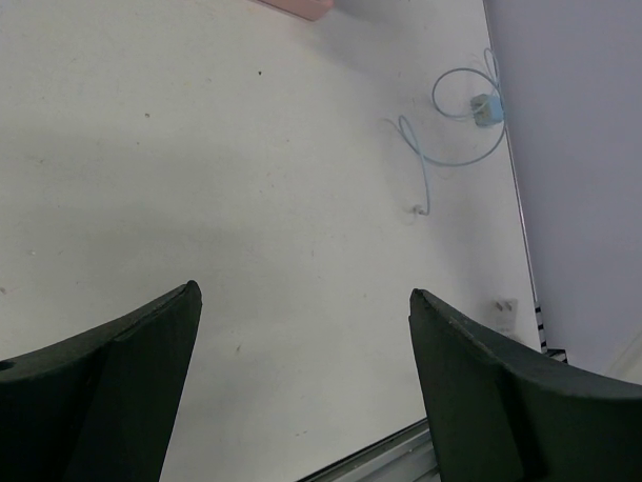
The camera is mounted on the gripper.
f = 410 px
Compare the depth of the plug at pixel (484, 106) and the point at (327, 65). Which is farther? the plug at pixel (484, 106)
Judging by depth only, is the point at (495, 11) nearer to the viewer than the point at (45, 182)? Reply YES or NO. NO
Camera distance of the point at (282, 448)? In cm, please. 31.5 centimetres
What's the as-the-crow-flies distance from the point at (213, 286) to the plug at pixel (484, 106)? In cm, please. 51.3 centimetres
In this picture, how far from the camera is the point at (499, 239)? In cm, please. 62.2 centimetres
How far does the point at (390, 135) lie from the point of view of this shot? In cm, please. 47.7 centimetres
